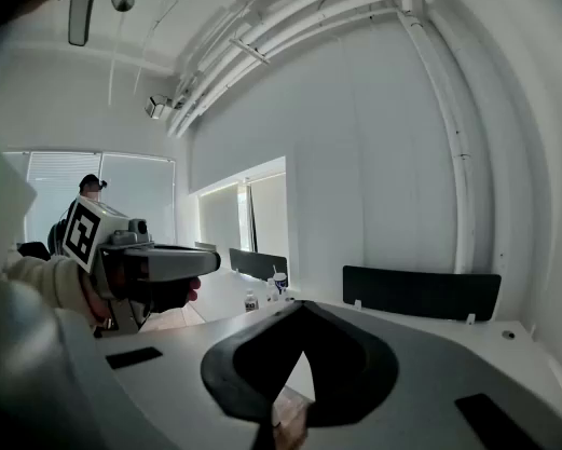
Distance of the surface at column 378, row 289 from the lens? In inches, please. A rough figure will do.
29 inches
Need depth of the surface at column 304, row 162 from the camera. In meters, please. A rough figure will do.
1.11 meters
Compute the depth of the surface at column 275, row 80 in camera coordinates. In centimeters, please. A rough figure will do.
124 centimeters
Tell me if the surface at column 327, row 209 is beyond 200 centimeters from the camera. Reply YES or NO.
NO
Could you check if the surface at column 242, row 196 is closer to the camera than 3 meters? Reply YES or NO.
YES
